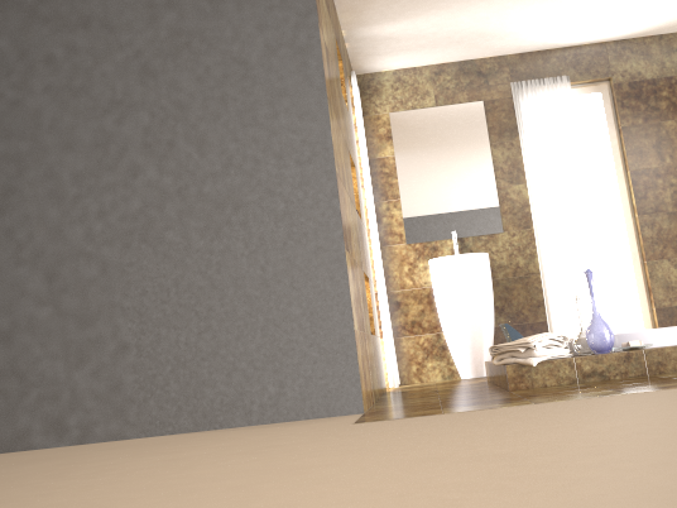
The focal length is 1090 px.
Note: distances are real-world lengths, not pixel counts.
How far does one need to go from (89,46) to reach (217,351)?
1577 mm

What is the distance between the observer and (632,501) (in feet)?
5.15

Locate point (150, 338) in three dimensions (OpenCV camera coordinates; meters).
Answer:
(-0.84, 0.37, 5.01)

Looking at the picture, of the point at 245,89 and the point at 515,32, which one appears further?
the point at 515,32

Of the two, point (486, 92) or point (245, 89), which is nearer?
point (245, 89)

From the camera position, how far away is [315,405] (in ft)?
16.2

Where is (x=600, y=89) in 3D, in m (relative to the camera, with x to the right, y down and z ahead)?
(2.14, -1.34, 8.87)

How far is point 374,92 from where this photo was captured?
8.91m

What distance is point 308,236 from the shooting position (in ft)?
16.4

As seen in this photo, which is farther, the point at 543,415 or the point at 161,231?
the point at 161,231

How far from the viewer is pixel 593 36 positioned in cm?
858

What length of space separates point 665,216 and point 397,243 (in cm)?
210

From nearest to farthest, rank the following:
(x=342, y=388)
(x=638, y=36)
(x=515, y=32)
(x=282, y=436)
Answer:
1. (x=282, y=436)
2. (x=342, y=388)
3. (x=515, y=32)
4. (x=638, y=36)

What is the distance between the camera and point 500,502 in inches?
67.0

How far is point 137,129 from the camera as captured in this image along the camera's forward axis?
16.7 ft

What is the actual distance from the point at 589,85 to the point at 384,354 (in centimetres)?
275

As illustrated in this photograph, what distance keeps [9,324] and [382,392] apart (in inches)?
100.0

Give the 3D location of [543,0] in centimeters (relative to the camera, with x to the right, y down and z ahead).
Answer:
(144, -176, 749)

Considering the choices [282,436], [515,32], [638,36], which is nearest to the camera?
[282,436]

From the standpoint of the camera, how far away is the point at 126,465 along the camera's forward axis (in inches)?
133

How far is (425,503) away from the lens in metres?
1.78

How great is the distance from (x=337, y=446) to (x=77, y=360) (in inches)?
86.4

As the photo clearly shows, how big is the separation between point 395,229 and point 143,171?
3.97 meters
